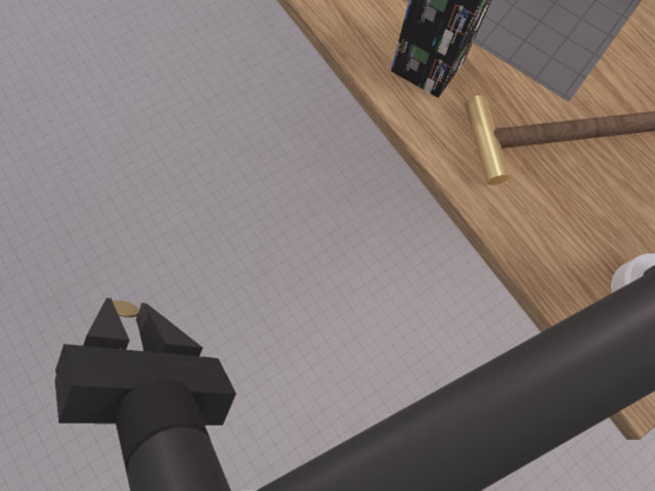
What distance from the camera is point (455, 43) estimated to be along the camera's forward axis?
0.604 meters

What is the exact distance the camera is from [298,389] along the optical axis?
1.390 m

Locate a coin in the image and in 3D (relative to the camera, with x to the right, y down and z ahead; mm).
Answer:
(126, 309), at (-152, 48, 412)

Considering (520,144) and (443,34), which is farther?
(520,144)

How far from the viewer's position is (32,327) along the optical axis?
1403mm

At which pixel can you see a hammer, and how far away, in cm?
(540, 134), 65.8 cm

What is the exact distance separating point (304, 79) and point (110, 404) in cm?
153.8

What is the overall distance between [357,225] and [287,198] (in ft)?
0.715

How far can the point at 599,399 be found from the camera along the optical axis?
22.4 cm

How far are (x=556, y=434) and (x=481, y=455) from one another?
0.033 m

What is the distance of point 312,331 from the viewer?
1442mm

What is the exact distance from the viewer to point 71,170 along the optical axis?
1562mm

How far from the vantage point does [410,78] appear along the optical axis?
69.4cm

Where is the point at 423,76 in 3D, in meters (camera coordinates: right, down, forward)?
(0.119, -0.211, 0.678)

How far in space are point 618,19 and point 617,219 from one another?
1.012 feet

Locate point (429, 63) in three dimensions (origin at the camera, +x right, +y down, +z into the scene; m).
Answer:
(0.123, -0.219, 0.654)

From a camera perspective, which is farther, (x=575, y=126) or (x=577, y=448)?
(x=577, y=448)

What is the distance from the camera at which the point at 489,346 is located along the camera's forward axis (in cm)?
145.7

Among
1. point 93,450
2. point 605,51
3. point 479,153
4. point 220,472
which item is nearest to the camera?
point 220,472
